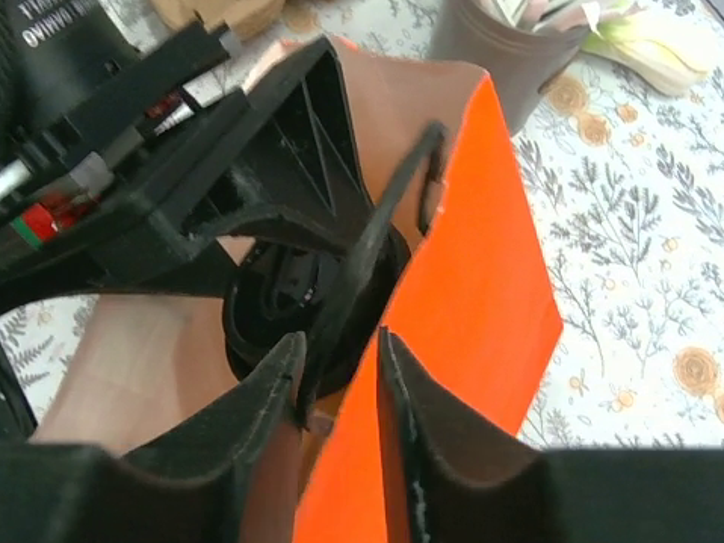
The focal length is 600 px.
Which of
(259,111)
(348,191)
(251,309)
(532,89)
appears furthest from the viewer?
(532,89)

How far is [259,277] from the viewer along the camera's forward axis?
24.7 centimetres

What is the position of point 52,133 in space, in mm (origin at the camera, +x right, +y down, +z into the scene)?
(-66, -29, 123)

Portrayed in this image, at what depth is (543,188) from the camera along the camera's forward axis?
51.8 cm

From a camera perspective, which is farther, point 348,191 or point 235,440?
point 348,191

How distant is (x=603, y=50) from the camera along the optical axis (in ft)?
1.74

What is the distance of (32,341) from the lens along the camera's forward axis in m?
0.45

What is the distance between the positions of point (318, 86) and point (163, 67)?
5.4 centimetres

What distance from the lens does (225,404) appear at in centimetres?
9.6

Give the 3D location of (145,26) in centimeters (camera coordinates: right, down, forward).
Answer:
(-19.5, -22.1, 52.7)

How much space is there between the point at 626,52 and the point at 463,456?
537 mm

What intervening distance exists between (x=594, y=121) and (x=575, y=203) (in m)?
0.08

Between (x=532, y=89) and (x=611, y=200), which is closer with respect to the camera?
(x=532, y=89)

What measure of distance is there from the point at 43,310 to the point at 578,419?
431 mm

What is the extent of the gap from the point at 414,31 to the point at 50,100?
0.46 m

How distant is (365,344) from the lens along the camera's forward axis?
21.4cm

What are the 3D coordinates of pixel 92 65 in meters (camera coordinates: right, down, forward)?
(-0.066, -0.051, 0.144)

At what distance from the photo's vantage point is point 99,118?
0.422 ft

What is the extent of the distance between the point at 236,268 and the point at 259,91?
0.11 meters

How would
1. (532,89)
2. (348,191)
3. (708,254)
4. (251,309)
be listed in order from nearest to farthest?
1. (348,191)
2. (251,309)
3. (532,89)
4. (708,254)

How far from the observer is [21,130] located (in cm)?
13.8

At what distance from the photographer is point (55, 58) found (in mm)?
137

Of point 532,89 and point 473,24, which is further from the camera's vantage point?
point 532,89
